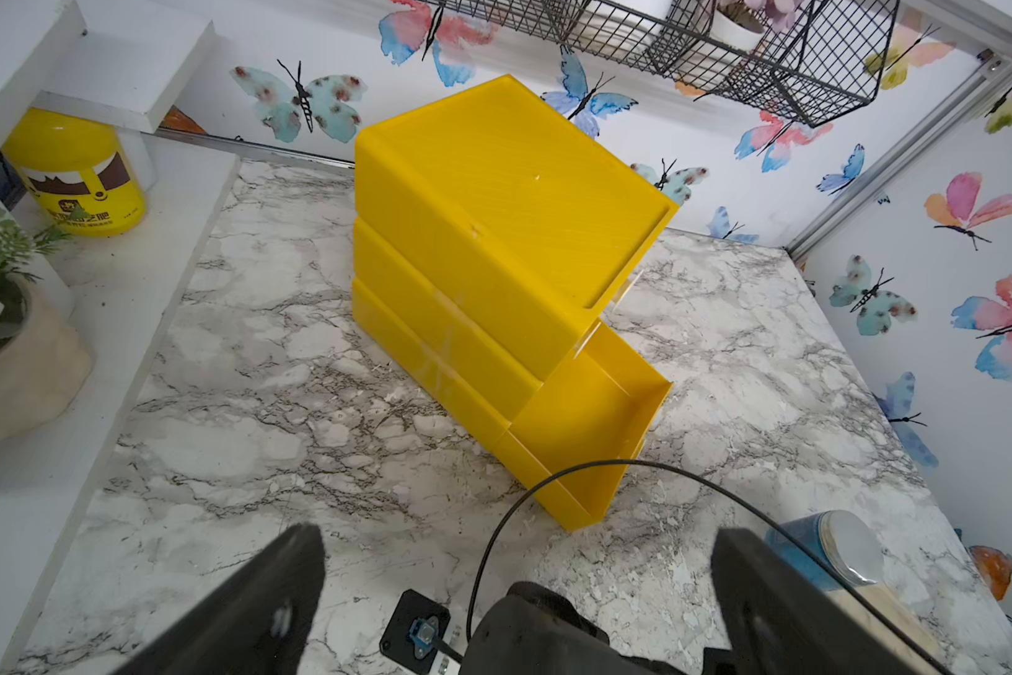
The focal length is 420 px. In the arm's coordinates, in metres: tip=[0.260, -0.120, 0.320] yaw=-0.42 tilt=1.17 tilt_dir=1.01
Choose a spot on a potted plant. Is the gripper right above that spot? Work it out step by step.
Potted plant: at (30, 369)
Spot straight below the gripper: (386, 632)
Error right in the image ≈ -0.270 m
Error up in the image ≈ 0.129 m
Image right, in the arm's axes = (cos(yaw), sin(yaw)) = (cos(-0.42), sin(-0.42)) = (0.913, -0.408)
Image up, in the arm's axes = (-sin(yaw), cos(yaw)) = (0.408, 0.913)
Move = error right * image right + error up * image up = -0.270 * (0.913, -0.408) + 0.129 * (0.408, 0.913) = (-0.194, 0.228) m
Target = tip + move = (0.260, -0.120) + (-0.194, 0.228) = (0.066, 0.108) m
Distance to move = sqrt((-0.194)^2 + 0.228^2) = 0.299 m
Lined up (within 0.02 m)? 0.299 >= 0.02, so no
